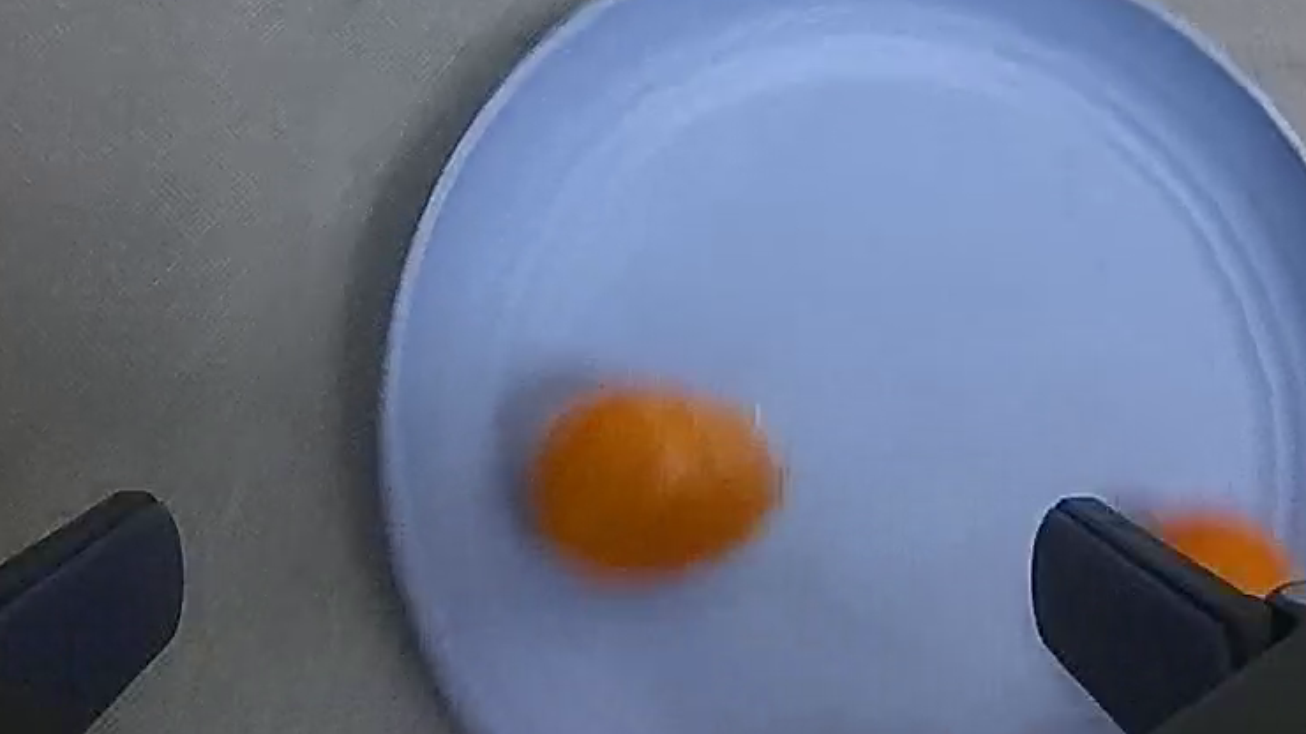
1. For the slowest grab of the light blue plate seen at (922, 143), should the gripper parked at the right or left edge of the picture be used?
left
2. Suppose a camera move to centre the light blue plate seen at (922, 143) is too small. Which side of centre will the light blue plate seen at (922, 143) still be on, left or right?
right
